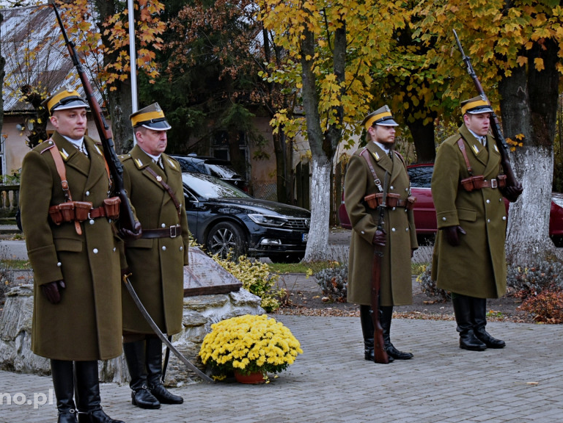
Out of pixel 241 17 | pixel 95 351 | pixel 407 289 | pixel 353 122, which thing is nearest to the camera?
pixel 95 351

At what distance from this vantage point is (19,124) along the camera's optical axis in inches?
1158

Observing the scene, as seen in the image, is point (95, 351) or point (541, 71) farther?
point (541, 71)

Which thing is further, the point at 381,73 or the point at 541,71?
the point at 381,73

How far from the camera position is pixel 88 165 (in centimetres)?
553

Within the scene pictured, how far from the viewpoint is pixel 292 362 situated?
6.88 metres

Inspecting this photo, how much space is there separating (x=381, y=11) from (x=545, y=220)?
4.94 m

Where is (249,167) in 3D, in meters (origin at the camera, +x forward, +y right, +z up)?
(30.85, -1.08, 1.51)

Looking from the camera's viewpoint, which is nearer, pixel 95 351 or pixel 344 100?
pixel 95 351

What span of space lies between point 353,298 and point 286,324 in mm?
2242

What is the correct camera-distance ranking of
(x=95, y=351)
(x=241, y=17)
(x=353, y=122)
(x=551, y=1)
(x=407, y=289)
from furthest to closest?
(x=241, y=17), (x=353, y=122), (x=551, y=1), (x=407, y=289), (x=95, y=351)

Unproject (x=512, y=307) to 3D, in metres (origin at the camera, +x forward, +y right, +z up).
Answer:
(10.80, 2.73, -1.13)

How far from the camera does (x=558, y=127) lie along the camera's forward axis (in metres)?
24.3

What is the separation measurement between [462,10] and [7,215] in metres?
21.5

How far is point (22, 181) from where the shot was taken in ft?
17.6

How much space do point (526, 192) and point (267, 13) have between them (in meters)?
5.65

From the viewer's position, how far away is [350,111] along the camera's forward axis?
55.5ft

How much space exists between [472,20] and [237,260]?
201 inches

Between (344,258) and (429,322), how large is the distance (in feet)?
10.8

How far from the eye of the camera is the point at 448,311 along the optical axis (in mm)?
10813

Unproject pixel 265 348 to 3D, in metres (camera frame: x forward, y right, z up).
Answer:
(6.77, -0.12, -1.02)

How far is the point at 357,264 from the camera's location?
7884 mm

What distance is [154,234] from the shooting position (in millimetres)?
6313
